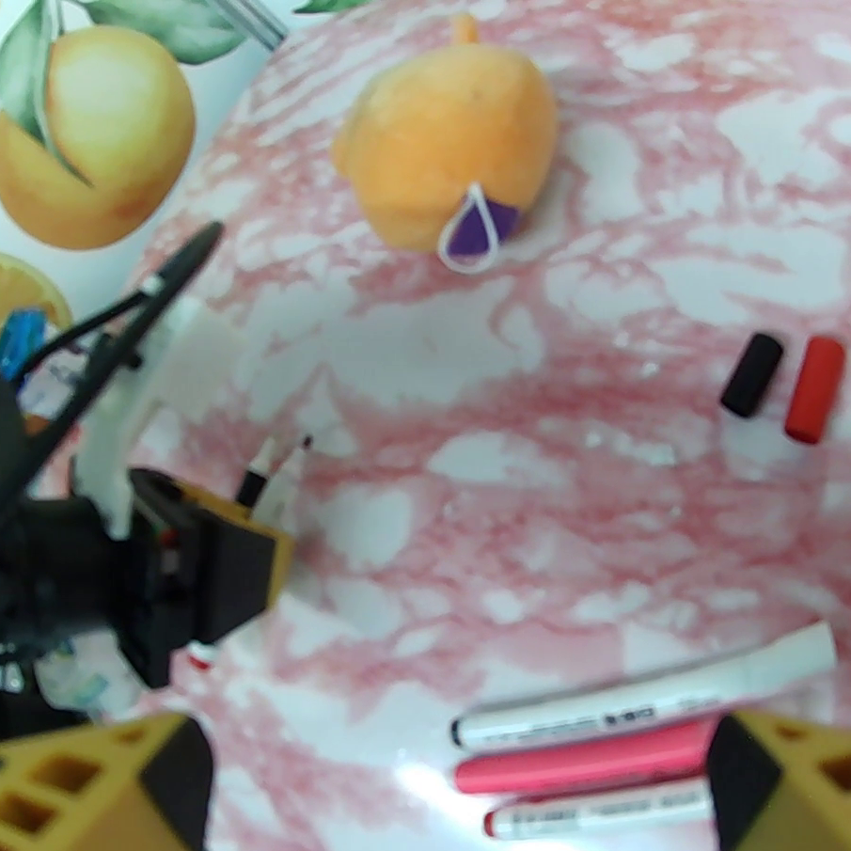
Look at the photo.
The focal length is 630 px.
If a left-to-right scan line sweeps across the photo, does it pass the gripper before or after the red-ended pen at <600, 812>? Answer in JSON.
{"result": "before"}
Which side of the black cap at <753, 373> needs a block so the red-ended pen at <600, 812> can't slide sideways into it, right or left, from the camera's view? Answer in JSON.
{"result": "left"}
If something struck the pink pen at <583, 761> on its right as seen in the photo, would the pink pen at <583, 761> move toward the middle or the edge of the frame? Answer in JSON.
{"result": "the middle"}
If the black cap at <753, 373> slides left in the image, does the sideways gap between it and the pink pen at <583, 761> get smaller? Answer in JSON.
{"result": "yes"}
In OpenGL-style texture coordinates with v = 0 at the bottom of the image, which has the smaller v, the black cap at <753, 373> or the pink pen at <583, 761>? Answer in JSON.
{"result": "the pink pen"}
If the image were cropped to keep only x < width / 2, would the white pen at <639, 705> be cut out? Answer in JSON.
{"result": "yes"}
